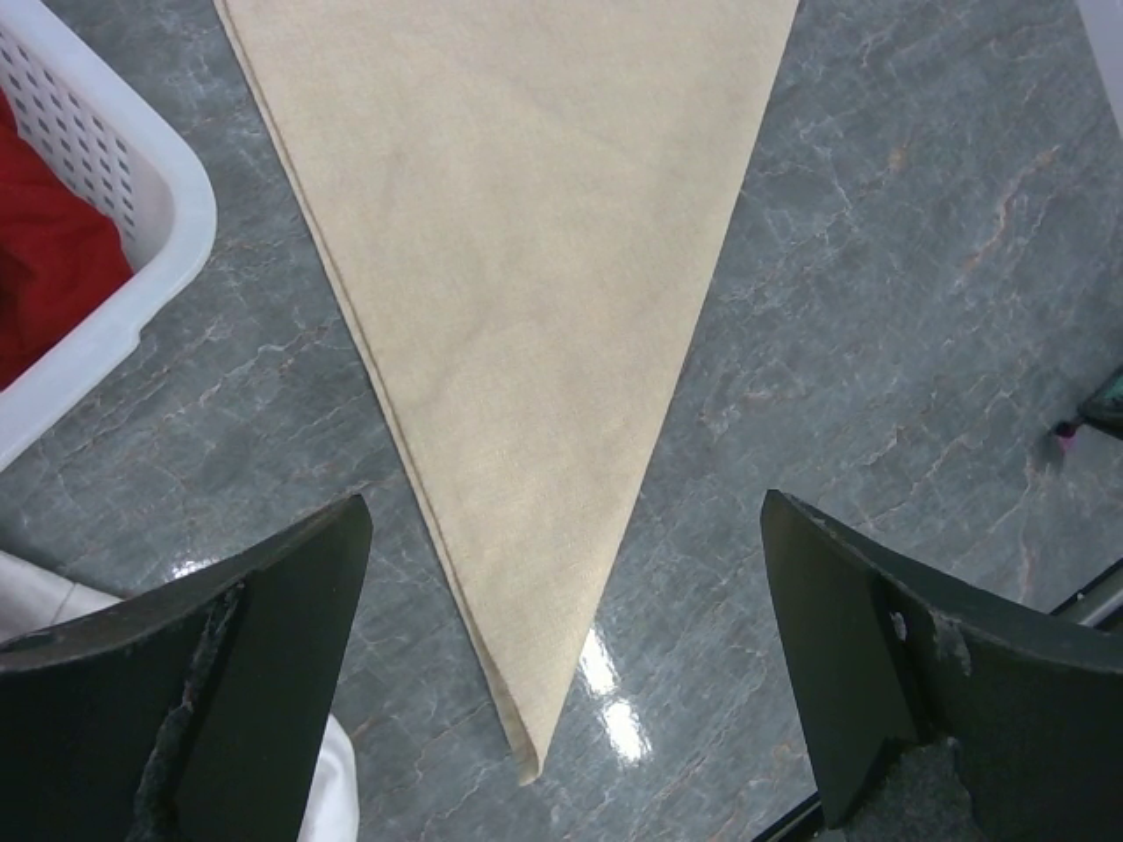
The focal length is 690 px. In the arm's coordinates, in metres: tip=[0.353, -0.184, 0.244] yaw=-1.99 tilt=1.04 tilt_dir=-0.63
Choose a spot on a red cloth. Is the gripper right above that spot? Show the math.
Red cloth: at (64, 264)
Going straight down, the gripper lands at: (424, 508)
Gap right in the picture ≈ -0.153 m
Gap up in the picture ≈ 0.098 m
Picture right, in the arm's axes = (cos(yaw), sin(yaw)) = (cos(-1.99), sin(-1.99)) = (-0.407, -0.913)
Picture up, in the arm's axes = (-sin(yaw), cos(yaw)) = (0.913, -0.407)
Move = gap right × picture right + gap up × picture up = -0.153 × (-0.407, -0.913) + 0.098 × (0.913, -0.407) = (0.152, 0.100) m
Target = tip + move = (0.353, -0.184) + (0.152, 0.100) = (0.505, -0.084) m
Distance to move = √(0.152² + 0.100²) = 0.182 m
Lined up (within 0.02 m)? 0.182 ≥ 0.02, so no
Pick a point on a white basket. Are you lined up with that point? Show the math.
White basket: at (99, 135)
Going straight down, the gripper lands at: (424, 508)
Gap right in the picture ≈ -0.134 m
Gap up in the picture ≈ 0.138 m
Picture right, in the arm's axes = (cos(yaw), sin(yaw)) = (cos(-1.99), sin(-1.99)) = (-0.407, -0.913)
Picture up, in the arm's axes = (-sin(yaw), cos(yaw)) = (0.913, -0.407)
Move = gap right × picture right + gap up × picture up = -0.134 × (-0.407, -0.913) + 0.138 × (0.913, -0.407) = (0.181, 0.066) m
Target = tip + move = (0.353, -0.184) + (0.181, 0.066) = (0.534, -0.118) m
Distance to move = √(0.181² + 0.066²) = 0.193 m
Lined up (within 0.02 m)? 0.193 ≥ 0.02, so no
